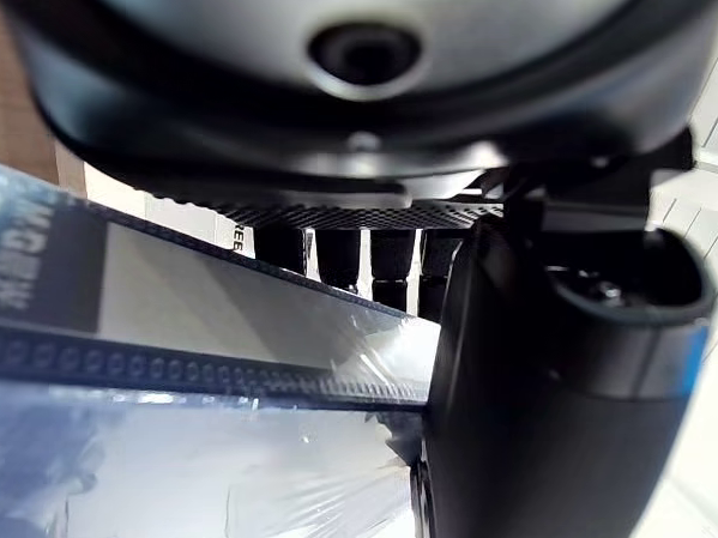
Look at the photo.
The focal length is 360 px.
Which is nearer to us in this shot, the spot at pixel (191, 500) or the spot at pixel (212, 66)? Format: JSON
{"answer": "spot at pixel (212, 66)"}

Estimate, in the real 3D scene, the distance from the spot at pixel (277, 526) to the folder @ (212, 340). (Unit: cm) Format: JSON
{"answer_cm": 5.2}

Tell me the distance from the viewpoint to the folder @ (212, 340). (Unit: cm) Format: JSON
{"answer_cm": 6.1}

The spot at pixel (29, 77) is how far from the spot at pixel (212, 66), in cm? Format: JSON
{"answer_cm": 2.5}

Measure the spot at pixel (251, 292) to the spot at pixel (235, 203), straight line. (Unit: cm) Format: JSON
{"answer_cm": 2.0}

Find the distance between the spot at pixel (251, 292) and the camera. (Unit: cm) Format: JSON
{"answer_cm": 7.6}

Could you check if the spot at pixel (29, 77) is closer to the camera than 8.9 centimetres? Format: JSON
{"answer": true}

